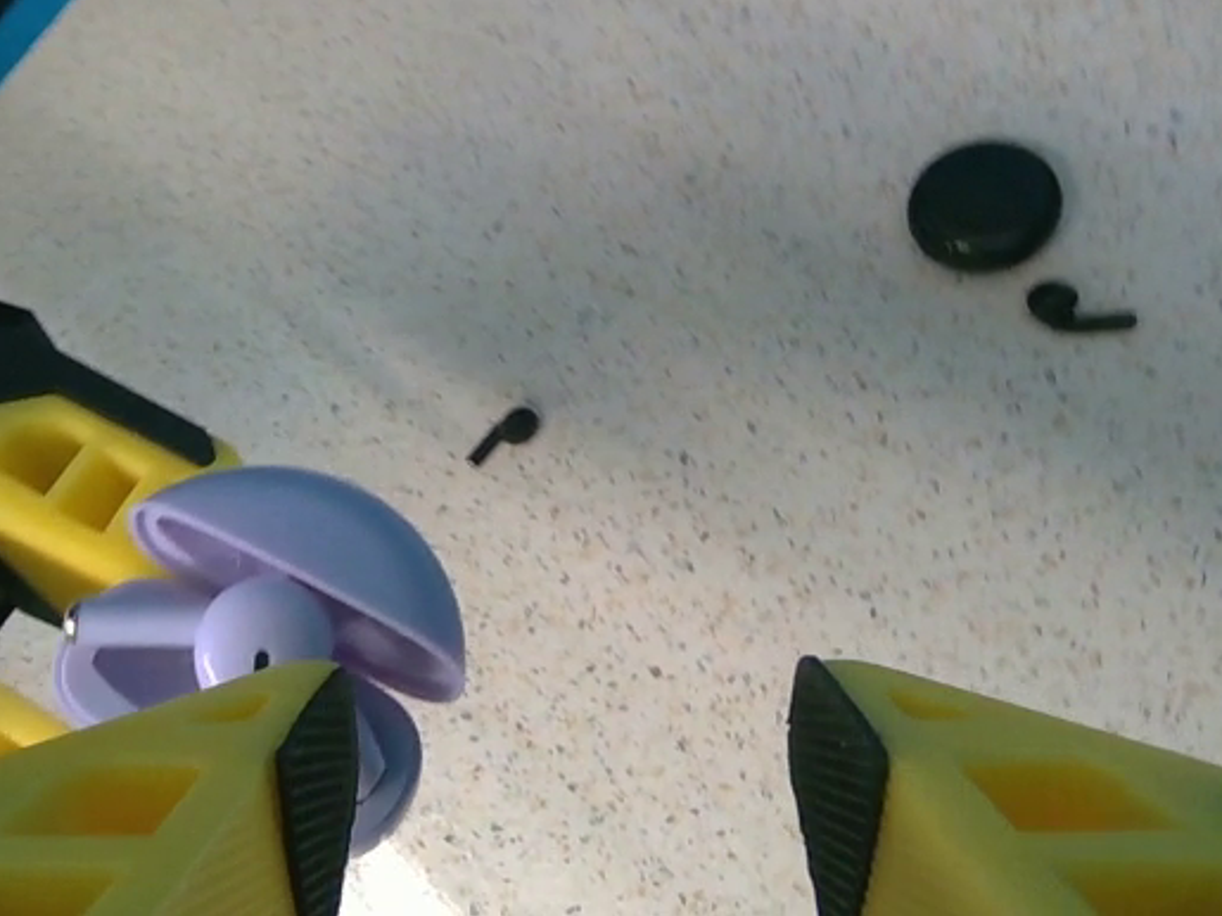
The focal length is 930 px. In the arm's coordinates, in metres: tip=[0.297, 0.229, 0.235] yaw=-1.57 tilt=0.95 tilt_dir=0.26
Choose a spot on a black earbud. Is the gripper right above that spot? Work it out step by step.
Black earbud: at (1054, 302)
Where the gripper would land: (815, 766)
Gap right in the picture ≈ 0.093 m
Gap up in the picture ≈ 0.137 m
Picture right, in the arm's axes = (cos(yaw), sin(yaw)) = (cos(-1.57), sin(-1.57)) = (0.001, -1.000)
Picture up, in the arm's axes = (-sin(yaw), cos(yaw)) = (1.000, 0.001)
Move = gap right × picture right + gap up × picture up = 0.093 × (0.001, -1.000) + 0.137 × (1.000, 0.001) = (0.137, -0.093) m
New position = tip + move = (0.297, 0.229) + (0.137, -0.093) = (0.434, 0.136) m
Distance to move = √(0.137² + (-0.093)²) = 0.166 m
Lined up (within 0.02 m)? 0.166 ≥ 0.02, so no
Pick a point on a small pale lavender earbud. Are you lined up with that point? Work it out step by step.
Small pale lavender earbud: at (262, 622)
Where the gripper would land: (815, 766)
Gap right in the picture ≈ -0.038 m
Gap up in the picture ≈ 0.010 m
Picture right, in the arm's axes = (cos(yaw), sin(yaw)) = (cos(-1.57), sin(-1.57)) = (0.001, -1.000)
Picture up, in the arm's axes = (-sin(yaw), cos(yaw)) = (1.000, 0.001)
Move = gap right × picture right + gap up × picture up = -0.038 × (0.001, -1.000) + 0.010 × (1.000, 0.001) = (0.010, 0.038) m
New position = tip + move = (0.297, 0.229) + (0.010, 0.038) = (0.307, 0.267) m
Distance to move = √(0.010² + 0.038²) = 0.039 m
Lined up (within 0.02 m)? 0.039 ≥ 0.02, so no
